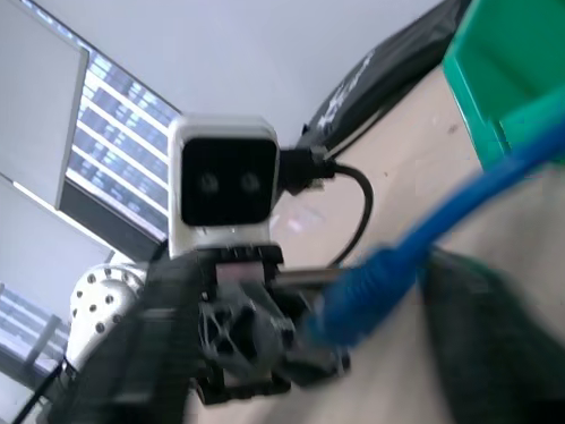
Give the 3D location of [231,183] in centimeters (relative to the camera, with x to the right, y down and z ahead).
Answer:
(-2.2, -1.2, 19.2)

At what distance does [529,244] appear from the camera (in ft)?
0.631

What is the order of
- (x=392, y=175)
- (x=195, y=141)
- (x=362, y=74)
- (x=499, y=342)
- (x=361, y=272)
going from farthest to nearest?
(x=362, y=74), (x=392, y=175), (x=195, y=141), (x=361, y=272), (x=499, y=342)

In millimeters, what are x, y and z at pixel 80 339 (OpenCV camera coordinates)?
(-121, 77, 262)

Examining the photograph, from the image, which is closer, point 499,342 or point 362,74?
point 499,342

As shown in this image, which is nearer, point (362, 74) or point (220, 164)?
point (220, 164)

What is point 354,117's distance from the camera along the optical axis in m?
0.560

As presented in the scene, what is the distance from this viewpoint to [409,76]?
18.57 inches

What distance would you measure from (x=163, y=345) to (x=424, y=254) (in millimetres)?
53

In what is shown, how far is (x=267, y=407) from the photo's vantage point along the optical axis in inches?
11.97

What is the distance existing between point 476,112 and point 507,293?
142 mm

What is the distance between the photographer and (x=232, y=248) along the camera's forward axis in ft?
0.654

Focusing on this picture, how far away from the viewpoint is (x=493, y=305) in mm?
76

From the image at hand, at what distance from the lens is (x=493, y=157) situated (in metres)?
0.196

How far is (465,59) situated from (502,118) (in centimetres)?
3.2

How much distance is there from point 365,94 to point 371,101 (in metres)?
0.018

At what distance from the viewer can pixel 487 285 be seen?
0.080m

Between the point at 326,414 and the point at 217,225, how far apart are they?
0.125 metres

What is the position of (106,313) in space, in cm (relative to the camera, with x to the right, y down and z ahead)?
(-10.4, 6.0, 26.1)

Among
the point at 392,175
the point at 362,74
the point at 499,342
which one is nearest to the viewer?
the point at 499,342

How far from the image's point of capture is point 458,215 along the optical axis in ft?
0.295

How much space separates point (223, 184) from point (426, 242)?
11.6 centimetres

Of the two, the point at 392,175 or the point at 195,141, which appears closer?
the point at 195,141
